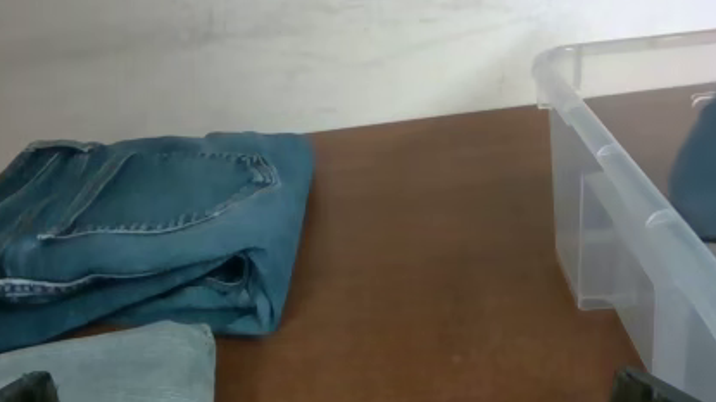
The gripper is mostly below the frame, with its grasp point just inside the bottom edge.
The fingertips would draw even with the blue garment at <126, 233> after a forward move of 0.253 m.
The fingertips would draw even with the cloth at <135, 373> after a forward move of 0.144 m.
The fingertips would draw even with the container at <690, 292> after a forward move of 0.065 m.
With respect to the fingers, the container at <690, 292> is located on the right.
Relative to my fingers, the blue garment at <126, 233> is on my left.
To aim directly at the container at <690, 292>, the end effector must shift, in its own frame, down.
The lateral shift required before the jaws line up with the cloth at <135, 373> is 0.102 m to the left.
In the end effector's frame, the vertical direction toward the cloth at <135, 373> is down.
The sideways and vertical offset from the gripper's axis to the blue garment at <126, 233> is 0.141 m to the left and 0.111 m down.
